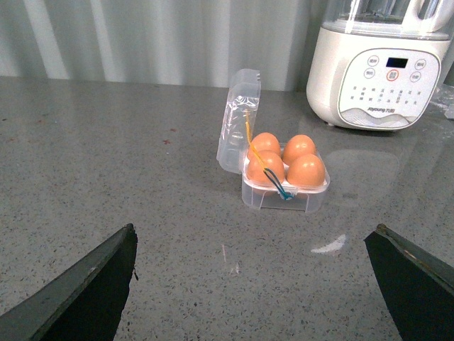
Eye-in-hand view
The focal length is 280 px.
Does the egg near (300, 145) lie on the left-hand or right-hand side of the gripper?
Pretty sure it's right.

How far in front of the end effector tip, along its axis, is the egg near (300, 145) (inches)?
9 inches from the fingertips.

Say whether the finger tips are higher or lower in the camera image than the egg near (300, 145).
In the camera image, the finger tips appear lower than the egg near (300, 145).

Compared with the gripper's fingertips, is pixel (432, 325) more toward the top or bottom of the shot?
Pixel (432, 325) is closer to the bottom edge than the gripper's fingertips.

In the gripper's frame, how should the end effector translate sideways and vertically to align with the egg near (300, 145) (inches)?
Move 3 inches right and 3 inches down.

